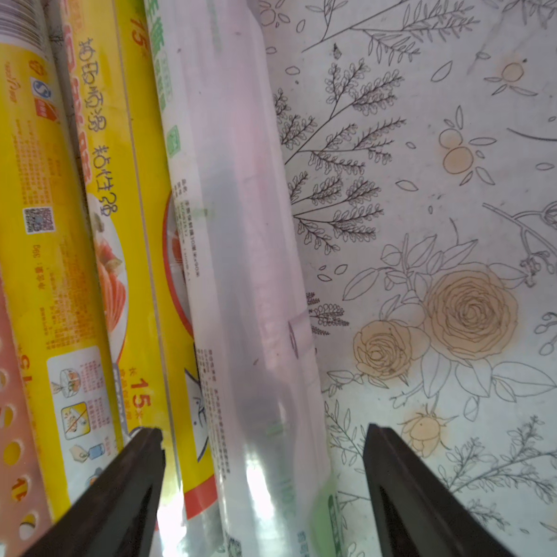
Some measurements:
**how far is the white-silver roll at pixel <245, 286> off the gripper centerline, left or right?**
0.007m left.

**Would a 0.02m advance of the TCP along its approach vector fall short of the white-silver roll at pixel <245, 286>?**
yes

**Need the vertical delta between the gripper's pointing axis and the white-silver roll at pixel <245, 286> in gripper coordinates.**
Nudge it 0.031m up.

